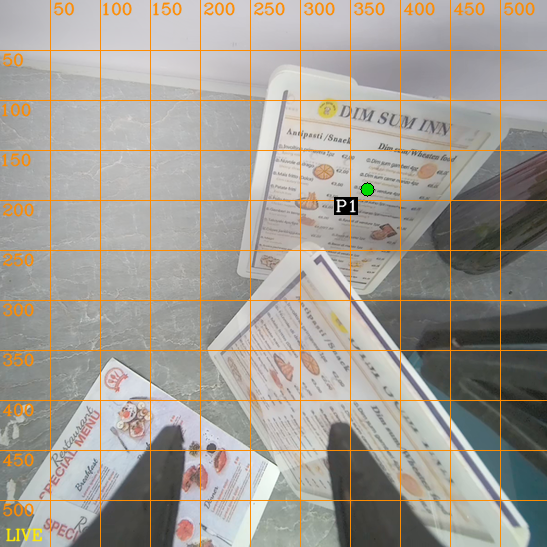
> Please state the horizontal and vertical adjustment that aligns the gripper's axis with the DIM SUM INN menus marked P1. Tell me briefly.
9.9cm to the right and 2.7cm up should do it.
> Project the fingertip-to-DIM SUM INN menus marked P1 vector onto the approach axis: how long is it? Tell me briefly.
Roughly 19.7cm ahead of the tips.
